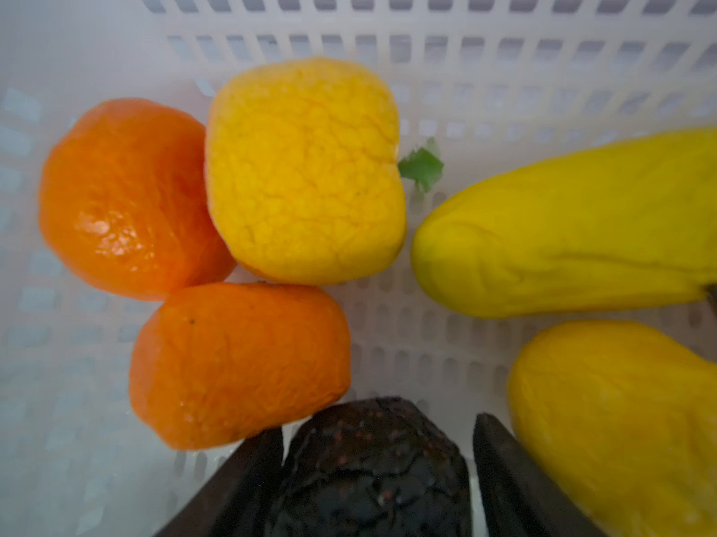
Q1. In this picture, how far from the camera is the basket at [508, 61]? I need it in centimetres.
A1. 8.6 cm

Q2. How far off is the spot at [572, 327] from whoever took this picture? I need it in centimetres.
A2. 8.8 cm

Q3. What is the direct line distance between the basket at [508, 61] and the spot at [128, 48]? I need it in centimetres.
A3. 12.0 cm

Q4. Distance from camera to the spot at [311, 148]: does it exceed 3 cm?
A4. Yes

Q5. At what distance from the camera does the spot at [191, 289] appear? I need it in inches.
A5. 3.4 in

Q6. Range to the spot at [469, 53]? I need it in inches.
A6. 3.4 in

